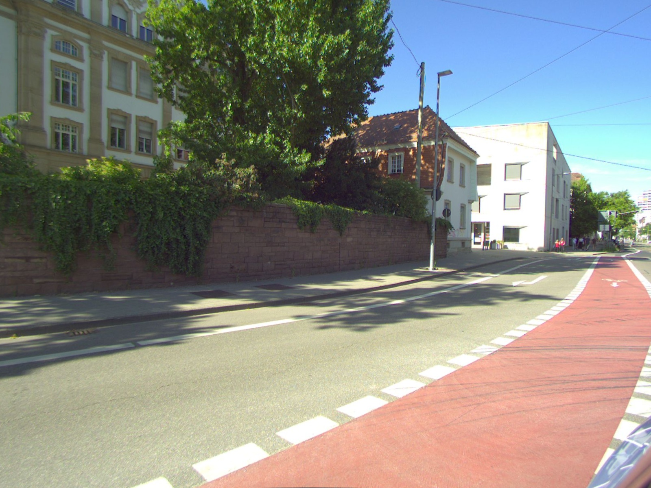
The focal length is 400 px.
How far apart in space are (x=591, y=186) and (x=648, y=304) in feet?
250

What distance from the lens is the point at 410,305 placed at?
9551 millimetres

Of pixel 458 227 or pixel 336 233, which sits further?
pixel 458 227

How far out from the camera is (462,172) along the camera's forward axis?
1251 inches

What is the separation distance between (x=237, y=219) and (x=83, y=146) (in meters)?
22.6

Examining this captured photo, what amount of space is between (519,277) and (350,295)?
8.38 metres

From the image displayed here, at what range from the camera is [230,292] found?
1022 centimetres

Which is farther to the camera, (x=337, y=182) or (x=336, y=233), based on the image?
(x=337, y=182)

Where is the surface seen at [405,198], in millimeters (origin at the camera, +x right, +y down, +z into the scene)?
(4261, -2372, 21776)

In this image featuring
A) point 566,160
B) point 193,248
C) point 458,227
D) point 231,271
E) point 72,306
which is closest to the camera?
point 72,306

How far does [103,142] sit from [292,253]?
22847 mm

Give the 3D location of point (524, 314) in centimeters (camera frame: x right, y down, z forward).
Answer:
(405, 139, 839)

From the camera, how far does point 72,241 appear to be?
8.96 m

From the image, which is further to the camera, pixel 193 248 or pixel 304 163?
pixel 304 163

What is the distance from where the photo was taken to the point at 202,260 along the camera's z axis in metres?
10.9

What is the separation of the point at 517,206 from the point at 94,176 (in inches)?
1806

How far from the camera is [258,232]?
41.4 ft

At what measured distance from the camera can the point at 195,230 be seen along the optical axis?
35.1 feet

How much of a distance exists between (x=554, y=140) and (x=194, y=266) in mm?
48373

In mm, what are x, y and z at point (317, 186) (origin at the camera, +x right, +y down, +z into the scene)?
(-409, -2814, 20272)

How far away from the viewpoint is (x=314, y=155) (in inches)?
718

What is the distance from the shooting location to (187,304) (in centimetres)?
851

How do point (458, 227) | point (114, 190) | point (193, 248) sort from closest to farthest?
point (114, 190), point (193, 248), point (458, 227)
